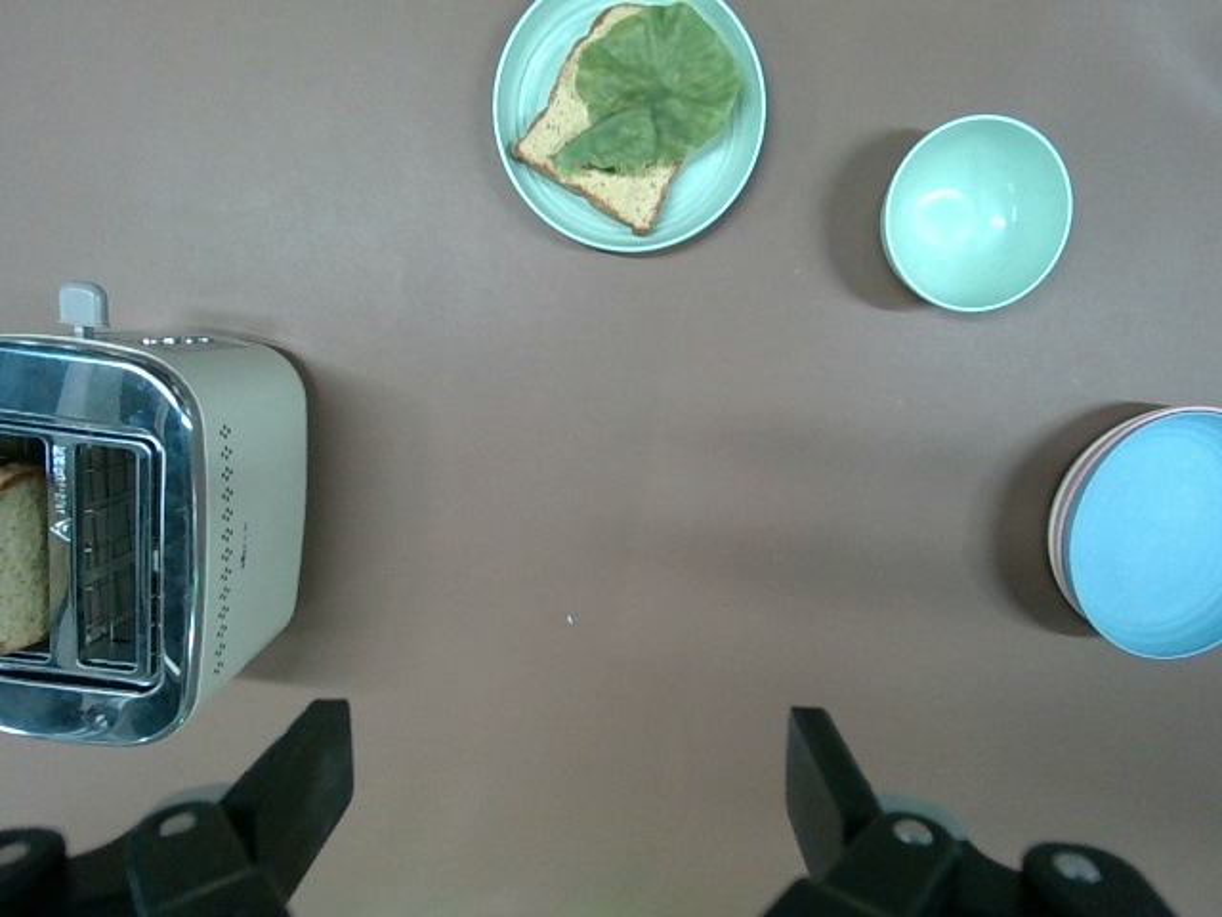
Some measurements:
1. The green bowl at pixel <978, 209>: how wide? Use a full sentence.
The green bowl at pixel <978, 209> is roughly 132 millimetres across.
